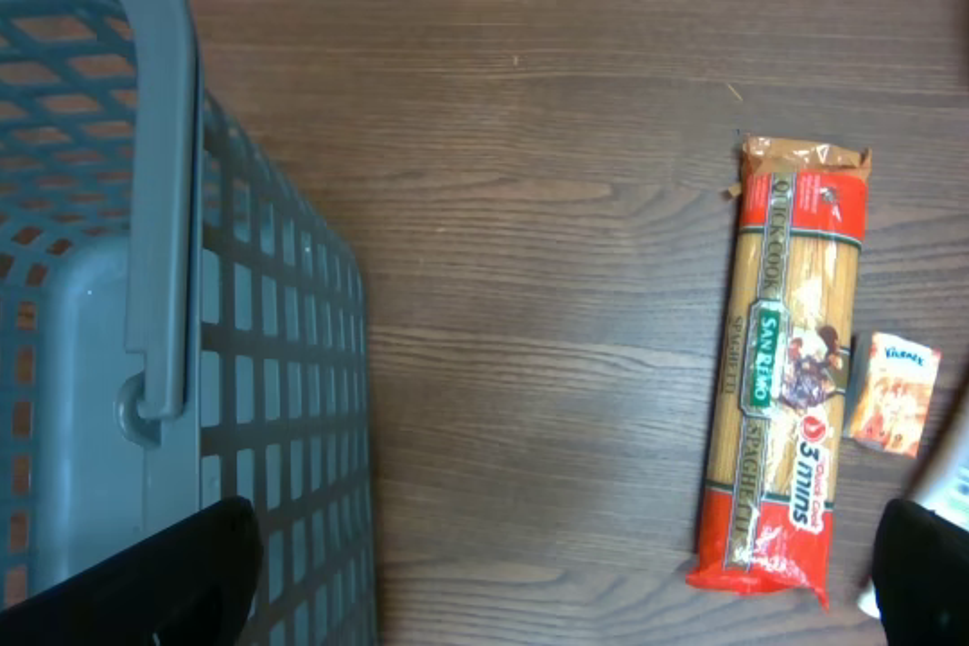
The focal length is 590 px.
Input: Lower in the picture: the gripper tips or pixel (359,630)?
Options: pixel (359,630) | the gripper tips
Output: pixel (359,630)
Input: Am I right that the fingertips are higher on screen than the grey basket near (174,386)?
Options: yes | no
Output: no
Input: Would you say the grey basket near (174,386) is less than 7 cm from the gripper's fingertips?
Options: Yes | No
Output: No
